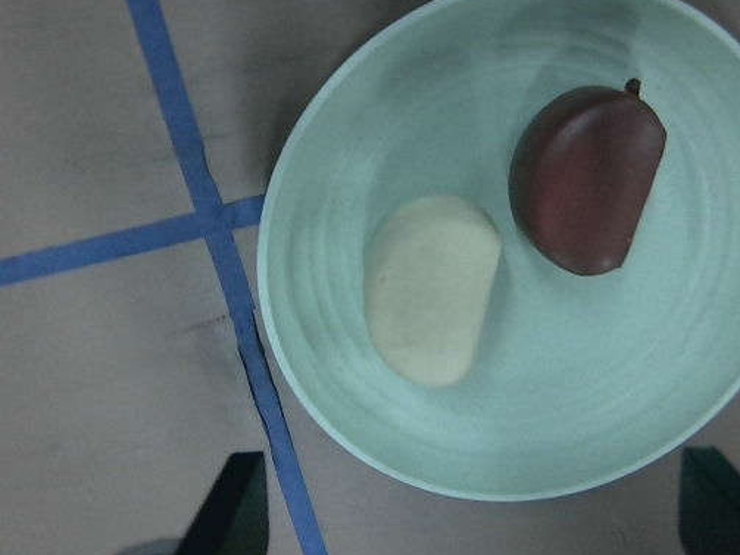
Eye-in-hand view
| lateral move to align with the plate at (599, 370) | right by 6 centimetres |
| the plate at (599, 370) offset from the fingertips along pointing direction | 12 centimetres |
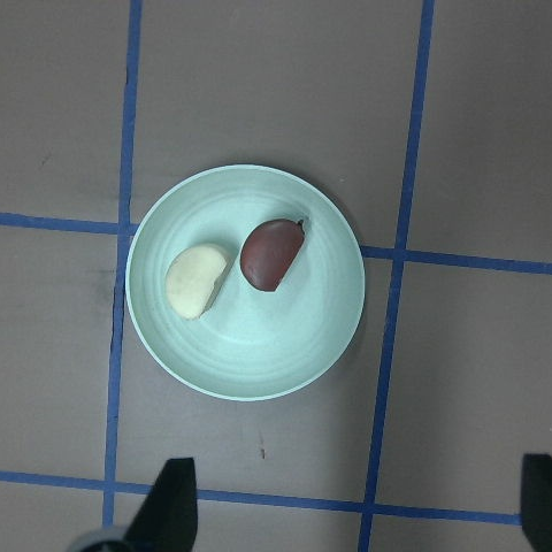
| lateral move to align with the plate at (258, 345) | left by 6 centimetres |
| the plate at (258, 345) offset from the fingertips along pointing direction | 31 centimetres |
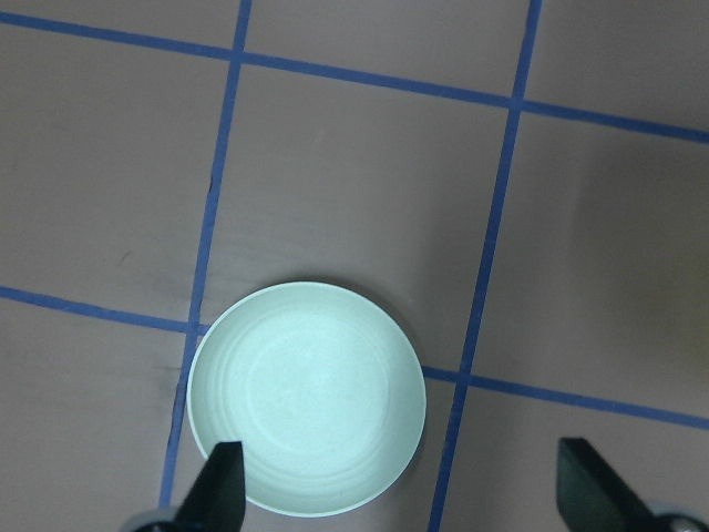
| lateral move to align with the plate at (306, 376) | left by 6 centimetres |
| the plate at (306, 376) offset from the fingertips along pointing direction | 28 centimetres |
